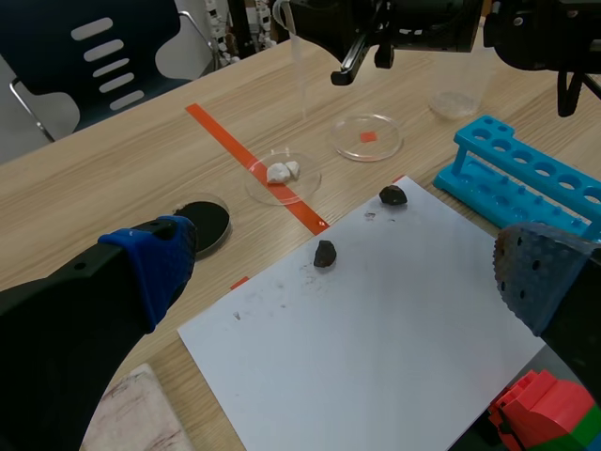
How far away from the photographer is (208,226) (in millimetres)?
405

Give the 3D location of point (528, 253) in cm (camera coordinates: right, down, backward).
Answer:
(5.6, 0.5, -9.1)

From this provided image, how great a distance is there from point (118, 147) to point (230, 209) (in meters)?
0.213

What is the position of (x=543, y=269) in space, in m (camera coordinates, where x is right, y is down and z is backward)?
(0.056, 0.009, -0.086)

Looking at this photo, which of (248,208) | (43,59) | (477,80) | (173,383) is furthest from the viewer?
(43,59)

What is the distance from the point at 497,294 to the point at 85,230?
43.9 centimetres

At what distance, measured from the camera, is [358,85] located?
1.856ft

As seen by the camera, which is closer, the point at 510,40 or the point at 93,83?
the point at 510,40

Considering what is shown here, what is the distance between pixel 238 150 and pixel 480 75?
319 millimetres

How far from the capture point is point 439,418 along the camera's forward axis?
27.7cm

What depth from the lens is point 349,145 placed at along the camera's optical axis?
47.7cm

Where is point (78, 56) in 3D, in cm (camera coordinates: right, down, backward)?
(-57.3, -44.6, -92.8)

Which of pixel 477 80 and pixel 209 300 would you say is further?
pixel 477 80

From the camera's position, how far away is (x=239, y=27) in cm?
180.4

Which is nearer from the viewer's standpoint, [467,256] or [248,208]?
[467,256]

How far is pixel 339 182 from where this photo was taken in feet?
1.441

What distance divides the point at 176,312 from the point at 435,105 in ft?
1.379

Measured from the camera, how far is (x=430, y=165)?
17.55 inches

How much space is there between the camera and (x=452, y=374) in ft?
0.972

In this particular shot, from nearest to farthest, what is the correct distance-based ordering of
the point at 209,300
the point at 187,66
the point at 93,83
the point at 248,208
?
the point at 209,300 < the point at 248,208 < the point at 93,83 < the point at 187,66

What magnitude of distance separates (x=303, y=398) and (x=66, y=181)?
0.408m

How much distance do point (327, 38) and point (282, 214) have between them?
19.3cm

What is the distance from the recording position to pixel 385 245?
378 mm
